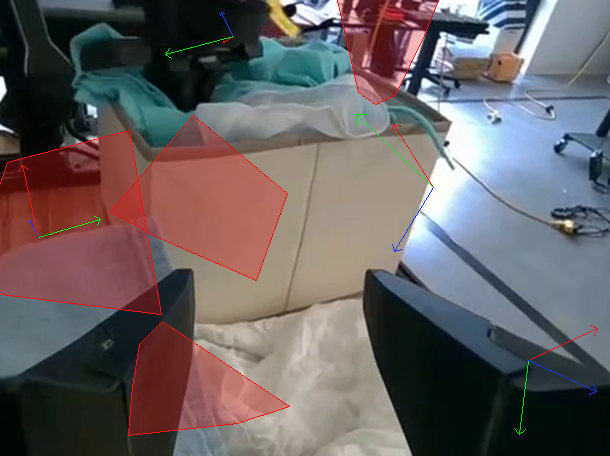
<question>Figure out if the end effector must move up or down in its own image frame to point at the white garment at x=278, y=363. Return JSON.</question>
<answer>{"result": "down"}</answer>
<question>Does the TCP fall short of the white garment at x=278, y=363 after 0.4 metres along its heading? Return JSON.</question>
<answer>{"result": false}</answer>
